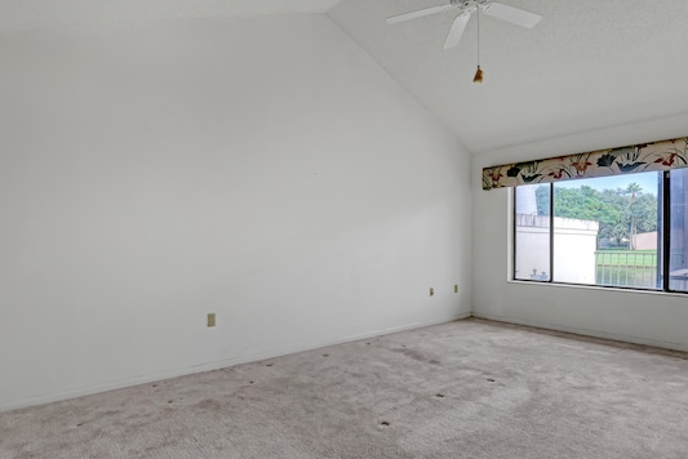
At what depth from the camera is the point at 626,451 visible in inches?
83.9

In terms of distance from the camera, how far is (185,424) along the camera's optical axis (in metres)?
2.48

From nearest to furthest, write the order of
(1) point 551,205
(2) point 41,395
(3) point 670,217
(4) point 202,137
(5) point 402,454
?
(5) point 402,454 < (2) point 41,395 < (4) point 202,137 < (3) point 670,217 < (1) point 551,205

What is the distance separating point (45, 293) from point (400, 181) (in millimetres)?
3419

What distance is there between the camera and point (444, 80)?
461 cm

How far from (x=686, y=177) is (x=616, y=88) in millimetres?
1108

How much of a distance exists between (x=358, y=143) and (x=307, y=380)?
7.93 feet

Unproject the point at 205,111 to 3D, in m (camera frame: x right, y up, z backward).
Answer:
(-1.08, 0.92, -3.51)

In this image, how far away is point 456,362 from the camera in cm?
366

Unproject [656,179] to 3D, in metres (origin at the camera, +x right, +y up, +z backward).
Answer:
(3.08, 0.49, -4.41)

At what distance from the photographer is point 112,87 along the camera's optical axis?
309cm

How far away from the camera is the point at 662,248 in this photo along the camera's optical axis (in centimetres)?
433

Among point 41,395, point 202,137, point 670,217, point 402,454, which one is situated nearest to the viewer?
point 402,454

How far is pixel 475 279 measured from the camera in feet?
18.7

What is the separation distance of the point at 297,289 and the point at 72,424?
199 cm

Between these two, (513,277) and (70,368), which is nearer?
(70,368)

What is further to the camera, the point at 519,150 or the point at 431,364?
the point at 519,150

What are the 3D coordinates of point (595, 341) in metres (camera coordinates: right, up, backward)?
(2.50, -1.11, -4.40)

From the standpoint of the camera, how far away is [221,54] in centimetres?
360

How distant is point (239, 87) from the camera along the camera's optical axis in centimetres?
371

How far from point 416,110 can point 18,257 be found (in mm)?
3996

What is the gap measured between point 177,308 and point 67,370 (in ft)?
2.56

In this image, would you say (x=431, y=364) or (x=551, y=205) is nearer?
(x=431, y=364)
